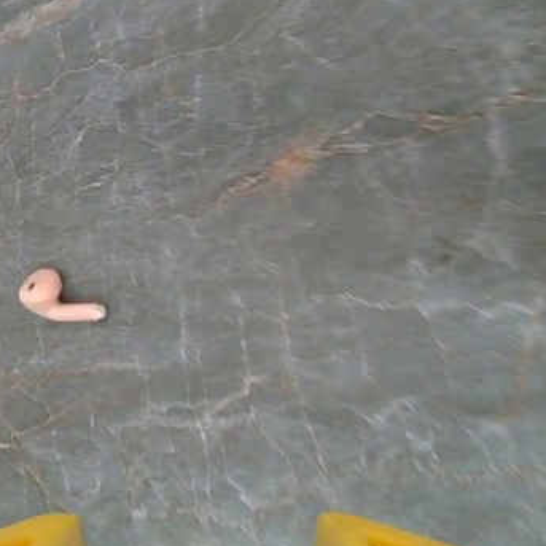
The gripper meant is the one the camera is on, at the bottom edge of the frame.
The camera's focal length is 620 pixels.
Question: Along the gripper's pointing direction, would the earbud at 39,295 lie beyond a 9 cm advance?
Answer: Yes.

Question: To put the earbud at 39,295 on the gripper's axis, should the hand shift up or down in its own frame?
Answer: Down.

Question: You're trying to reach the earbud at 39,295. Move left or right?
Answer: Left.

